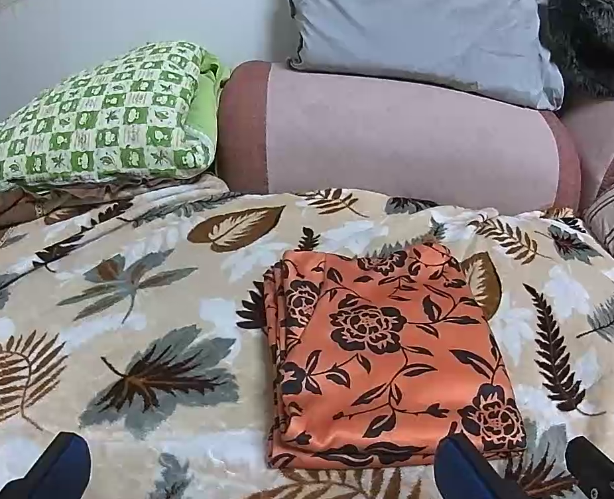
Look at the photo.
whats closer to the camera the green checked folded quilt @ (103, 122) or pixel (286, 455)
pixel (286, 455)
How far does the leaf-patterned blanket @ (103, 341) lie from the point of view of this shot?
approximately 40.8 cm
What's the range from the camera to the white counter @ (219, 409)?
not visible
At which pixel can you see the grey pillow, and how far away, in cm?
(414, 36), 78.4 cm
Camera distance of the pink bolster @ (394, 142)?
approximately 76.8 cm
